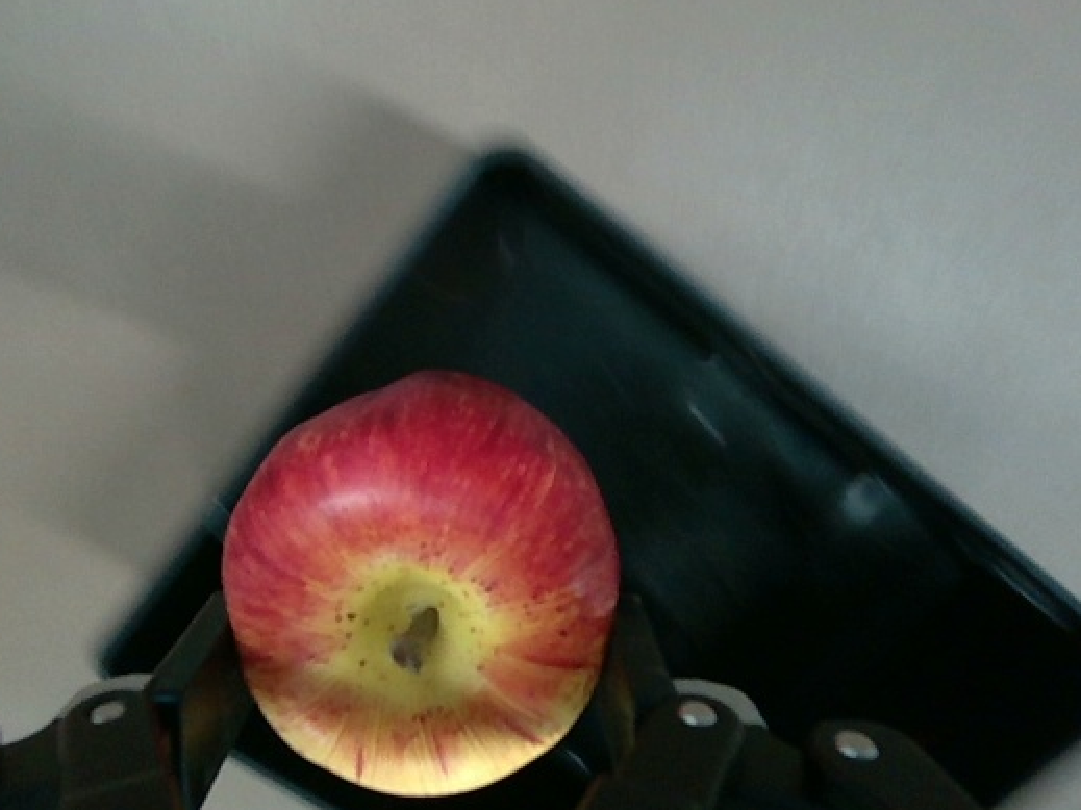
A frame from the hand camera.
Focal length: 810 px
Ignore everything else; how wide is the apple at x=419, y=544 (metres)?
It's about 0.067 metres across.
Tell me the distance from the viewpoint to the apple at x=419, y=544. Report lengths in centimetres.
That's 12.9 centimetres.
